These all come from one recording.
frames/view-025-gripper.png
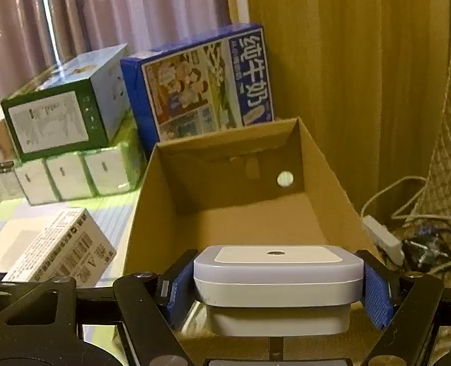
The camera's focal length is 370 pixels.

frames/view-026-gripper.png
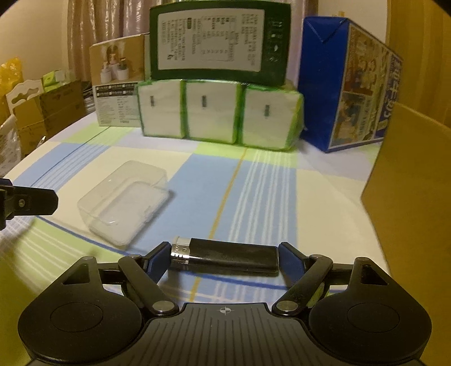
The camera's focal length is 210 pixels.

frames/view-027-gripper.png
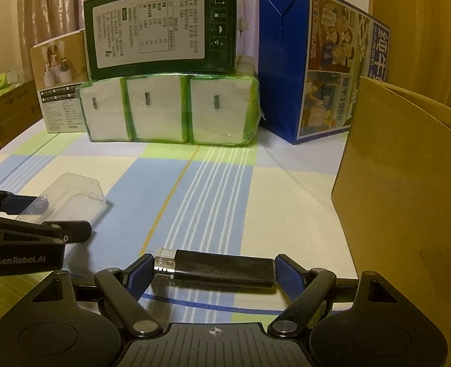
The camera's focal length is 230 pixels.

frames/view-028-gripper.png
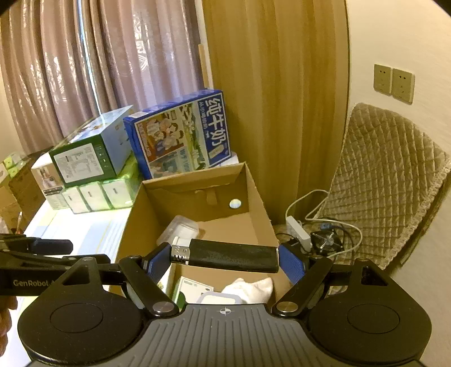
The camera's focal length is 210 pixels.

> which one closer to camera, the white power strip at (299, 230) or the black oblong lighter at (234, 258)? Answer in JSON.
{"result": "black oblong lighter"}
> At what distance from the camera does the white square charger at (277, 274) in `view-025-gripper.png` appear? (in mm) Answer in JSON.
{"result_mm": 110}
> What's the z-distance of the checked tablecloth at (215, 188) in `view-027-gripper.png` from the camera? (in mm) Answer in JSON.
{"result_mm": 243}
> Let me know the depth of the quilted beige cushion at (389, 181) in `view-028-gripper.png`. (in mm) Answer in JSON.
{"result_mm": 456}
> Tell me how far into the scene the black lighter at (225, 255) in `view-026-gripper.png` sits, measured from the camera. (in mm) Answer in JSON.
{"result_mm": 140}
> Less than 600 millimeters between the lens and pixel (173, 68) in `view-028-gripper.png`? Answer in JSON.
{"result": false}
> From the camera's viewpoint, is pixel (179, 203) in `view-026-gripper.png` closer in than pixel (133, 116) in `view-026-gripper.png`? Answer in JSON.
{"result": true}
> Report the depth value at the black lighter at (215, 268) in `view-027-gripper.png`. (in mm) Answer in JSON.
{"result_mm": 135}
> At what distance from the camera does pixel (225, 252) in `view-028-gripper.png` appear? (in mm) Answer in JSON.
{"result_mm": 136}
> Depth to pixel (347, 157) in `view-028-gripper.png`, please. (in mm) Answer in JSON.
{"result_mm": 648}
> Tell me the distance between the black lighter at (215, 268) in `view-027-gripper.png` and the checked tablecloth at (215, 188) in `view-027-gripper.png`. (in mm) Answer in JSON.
{"result_mm": 117}
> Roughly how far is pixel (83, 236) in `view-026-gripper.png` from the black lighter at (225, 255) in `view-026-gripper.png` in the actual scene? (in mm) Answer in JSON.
{"result_mm": 141}
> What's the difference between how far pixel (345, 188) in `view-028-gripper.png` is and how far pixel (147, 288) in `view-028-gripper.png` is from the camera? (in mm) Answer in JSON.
{"result_mm": 611}
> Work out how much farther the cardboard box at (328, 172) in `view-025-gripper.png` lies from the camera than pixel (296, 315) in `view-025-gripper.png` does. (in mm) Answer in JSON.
{"result_mm": 282}
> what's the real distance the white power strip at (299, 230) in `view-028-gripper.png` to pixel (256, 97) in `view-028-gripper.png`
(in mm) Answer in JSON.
{"result_mm": 489}
